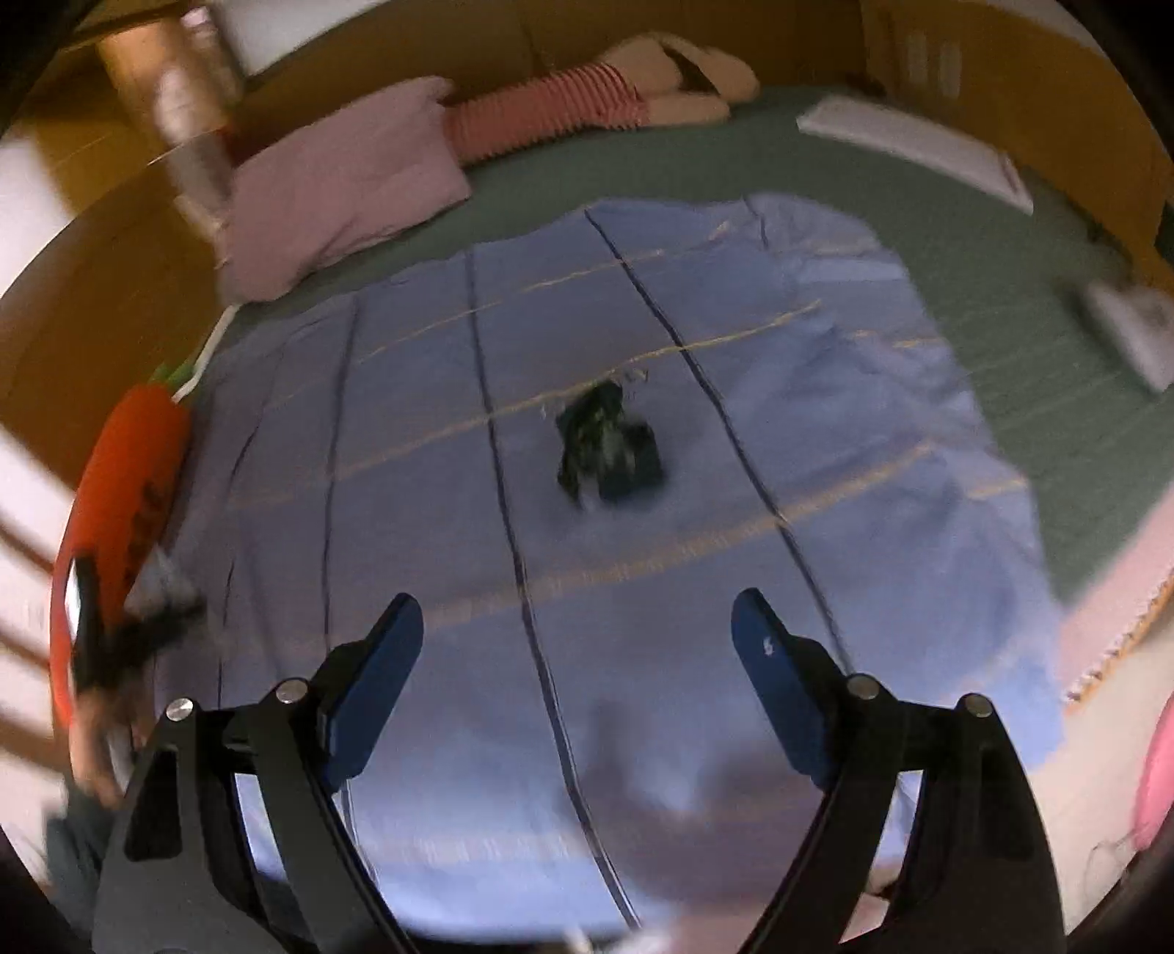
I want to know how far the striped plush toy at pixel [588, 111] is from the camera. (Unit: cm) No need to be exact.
approx. 70 centimetres
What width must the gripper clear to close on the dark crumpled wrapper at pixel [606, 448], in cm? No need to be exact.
approx. 6 centimetres
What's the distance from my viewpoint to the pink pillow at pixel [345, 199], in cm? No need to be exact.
approx. 61 centimetres
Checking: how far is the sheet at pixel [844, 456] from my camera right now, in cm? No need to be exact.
approx. 27 centimetres
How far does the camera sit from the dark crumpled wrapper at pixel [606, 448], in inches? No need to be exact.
approx. 10 inches
